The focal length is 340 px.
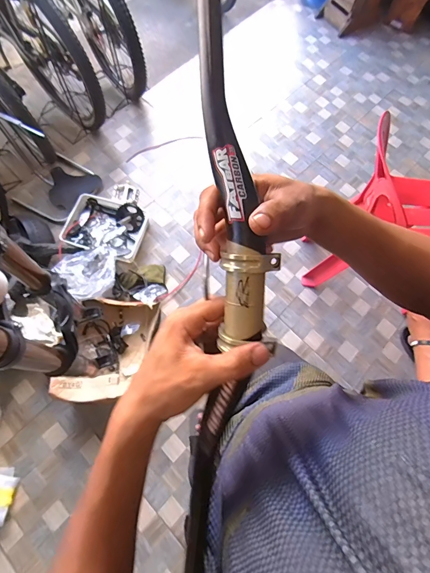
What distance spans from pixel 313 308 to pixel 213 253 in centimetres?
129.6

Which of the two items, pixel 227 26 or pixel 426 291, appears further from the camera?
pixel 227 26

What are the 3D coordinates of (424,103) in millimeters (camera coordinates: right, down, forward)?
(1282, -1127, 1930)

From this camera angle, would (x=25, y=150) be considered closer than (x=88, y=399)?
No

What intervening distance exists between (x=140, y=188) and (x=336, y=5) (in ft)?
5.917

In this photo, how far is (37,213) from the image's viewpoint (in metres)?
1.583

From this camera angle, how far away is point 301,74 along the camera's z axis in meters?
1.943

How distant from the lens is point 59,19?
1173 mm

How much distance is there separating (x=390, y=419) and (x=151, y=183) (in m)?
1.612

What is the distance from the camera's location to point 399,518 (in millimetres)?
204

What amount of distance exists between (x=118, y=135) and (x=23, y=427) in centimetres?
137.6

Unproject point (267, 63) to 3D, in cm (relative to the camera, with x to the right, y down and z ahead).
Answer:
(33.1, -141.2, 196.7)

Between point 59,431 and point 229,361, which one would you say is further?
point 59,431

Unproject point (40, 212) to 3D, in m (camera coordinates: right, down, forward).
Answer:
(-0.815, -0.358, 1.574)

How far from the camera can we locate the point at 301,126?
1826 millimetres

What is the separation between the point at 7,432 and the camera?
1327 mm

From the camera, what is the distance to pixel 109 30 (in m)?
1.544

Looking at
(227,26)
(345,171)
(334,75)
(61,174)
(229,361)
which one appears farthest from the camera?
(227,26)

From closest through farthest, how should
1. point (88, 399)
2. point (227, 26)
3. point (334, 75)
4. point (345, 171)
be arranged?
point (88, 399) → point (345, 171) → point (334, 75) → point (227, 26)

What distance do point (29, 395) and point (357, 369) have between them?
1.268 metres

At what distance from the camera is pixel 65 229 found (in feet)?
4.730

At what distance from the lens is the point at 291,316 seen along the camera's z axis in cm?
150.0

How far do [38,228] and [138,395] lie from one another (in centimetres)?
136.7
